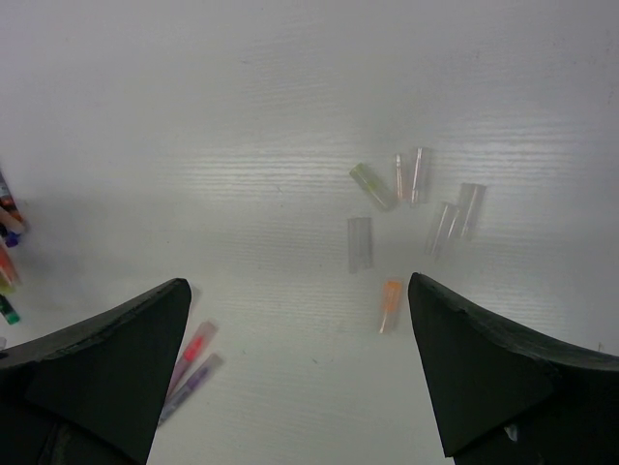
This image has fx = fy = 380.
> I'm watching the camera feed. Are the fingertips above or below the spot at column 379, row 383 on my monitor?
Above
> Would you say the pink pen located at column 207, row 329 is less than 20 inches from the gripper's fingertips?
Yes
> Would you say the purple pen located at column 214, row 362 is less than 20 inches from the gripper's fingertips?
Yes
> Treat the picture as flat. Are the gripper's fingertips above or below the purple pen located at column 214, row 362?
Above
